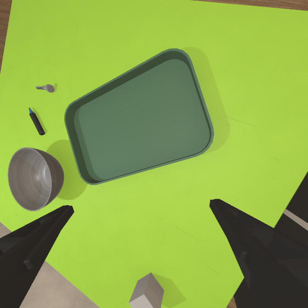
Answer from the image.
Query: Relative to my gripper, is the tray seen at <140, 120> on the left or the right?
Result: Left
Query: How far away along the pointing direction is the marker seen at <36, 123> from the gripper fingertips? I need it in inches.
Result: About 11.9 in
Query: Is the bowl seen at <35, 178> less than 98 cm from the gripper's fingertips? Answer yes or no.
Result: Yes
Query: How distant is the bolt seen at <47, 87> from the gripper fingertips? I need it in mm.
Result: About 415 mm
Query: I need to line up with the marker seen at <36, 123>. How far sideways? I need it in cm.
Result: Left 31.3 cm
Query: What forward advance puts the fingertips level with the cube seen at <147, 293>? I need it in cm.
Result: About 7.3 cm
